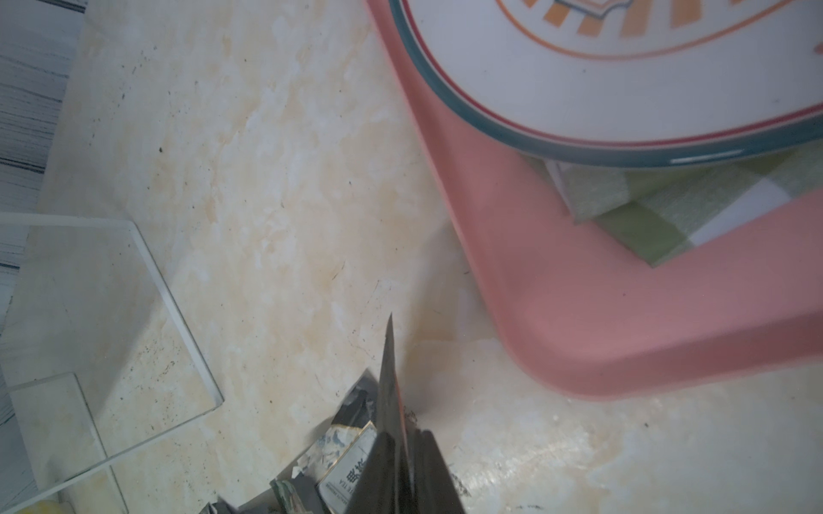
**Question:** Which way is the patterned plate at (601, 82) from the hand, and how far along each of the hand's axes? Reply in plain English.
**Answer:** 63 mm to the right, 98 mm up and 48 mm forward, gripper frame.

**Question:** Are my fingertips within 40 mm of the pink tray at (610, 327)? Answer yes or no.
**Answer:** No

